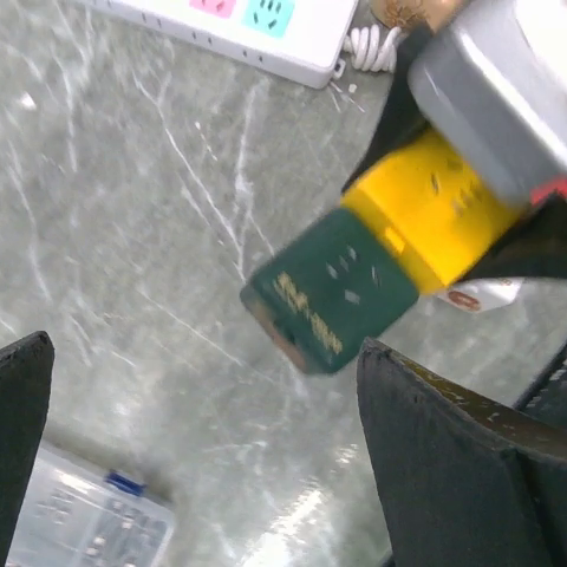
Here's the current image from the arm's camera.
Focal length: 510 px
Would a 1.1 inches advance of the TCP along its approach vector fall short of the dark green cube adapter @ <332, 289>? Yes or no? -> yes
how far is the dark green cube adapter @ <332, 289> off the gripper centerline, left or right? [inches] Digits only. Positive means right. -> 2.0
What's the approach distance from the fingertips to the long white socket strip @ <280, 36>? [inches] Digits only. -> 12.0
